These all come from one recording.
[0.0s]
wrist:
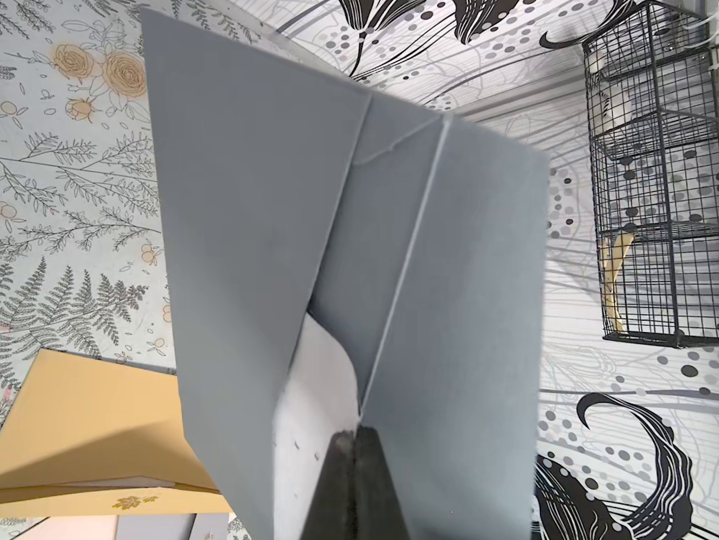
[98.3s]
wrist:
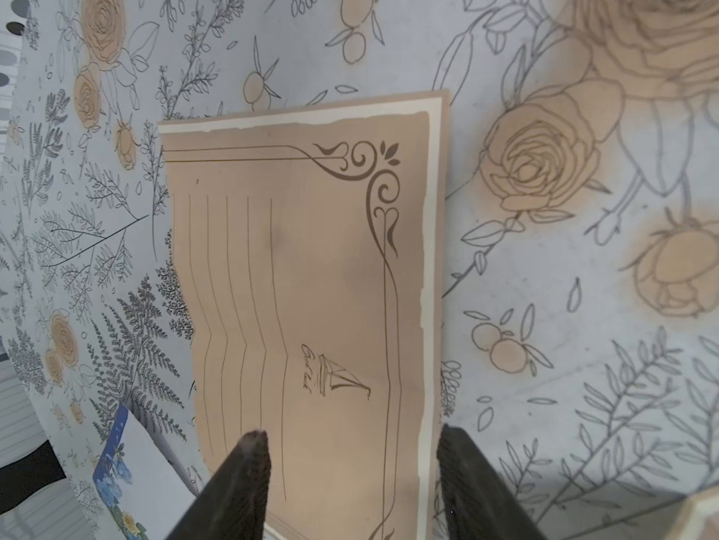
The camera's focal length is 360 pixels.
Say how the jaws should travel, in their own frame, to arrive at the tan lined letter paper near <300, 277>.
left by 0.018 m, then up by 0.013 m, then forward by 0.056 m
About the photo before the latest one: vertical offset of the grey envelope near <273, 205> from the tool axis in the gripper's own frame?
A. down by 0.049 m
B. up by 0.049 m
B. up by 0.049 m
